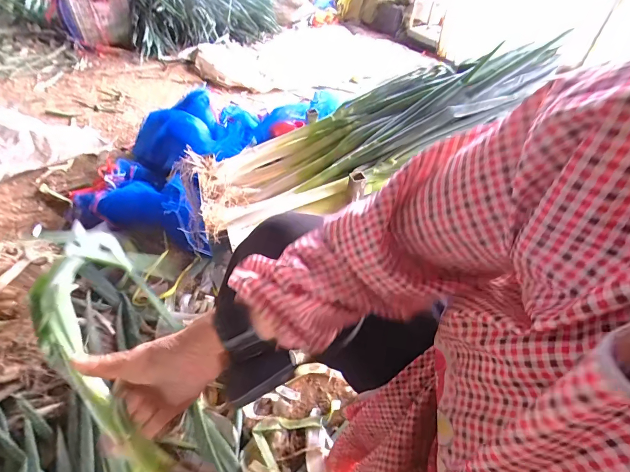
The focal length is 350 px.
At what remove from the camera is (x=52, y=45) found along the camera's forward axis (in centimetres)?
216.0

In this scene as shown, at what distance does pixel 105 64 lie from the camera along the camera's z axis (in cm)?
202.8

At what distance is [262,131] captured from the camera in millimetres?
1116

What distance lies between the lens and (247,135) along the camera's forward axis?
1.131 meters

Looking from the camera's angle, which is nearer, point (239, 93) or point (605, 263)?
point (605, 263)

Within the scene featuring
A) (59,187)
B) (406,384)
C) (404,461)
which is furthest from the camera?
(59,187)

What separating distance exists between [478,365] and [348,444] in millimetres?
329

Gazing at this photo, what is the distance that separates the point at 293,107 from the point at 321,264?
3.125 ft

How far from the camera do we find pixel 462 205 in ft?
0.889

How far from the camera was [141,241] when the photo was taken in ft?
3.526

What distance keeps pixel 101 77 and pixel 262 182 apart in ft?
5.583

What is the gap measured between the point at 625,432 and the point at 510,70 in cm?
75.1

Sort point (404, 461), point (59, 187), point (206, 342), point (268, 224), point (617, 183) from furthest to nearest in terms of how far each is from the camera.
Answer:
point (59, 187), point (268, 224), point (404, 461), point (206, 342), point (617, 183)

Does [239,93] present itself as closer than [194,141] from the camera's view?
No

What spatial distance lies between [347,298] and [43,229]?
1142mm

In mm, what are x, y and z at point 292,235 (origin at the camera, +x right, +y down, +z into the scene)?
(-32, -1, 498)

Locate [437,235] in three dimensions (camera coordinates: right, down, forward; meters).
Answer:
(0.104, 0.000, 0.295)

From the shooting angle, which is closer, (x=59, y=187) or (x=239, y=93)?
(x=59, y=187)

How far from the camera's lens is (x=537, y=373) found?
225 mm

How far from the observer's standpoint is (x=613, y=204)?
189 mm

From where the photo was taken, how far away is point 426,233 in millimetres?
302

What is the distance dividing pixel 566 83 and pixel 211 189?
0.663 metres

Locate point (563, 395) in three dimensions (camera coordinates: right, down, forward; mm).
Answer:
(120, 77, 168)
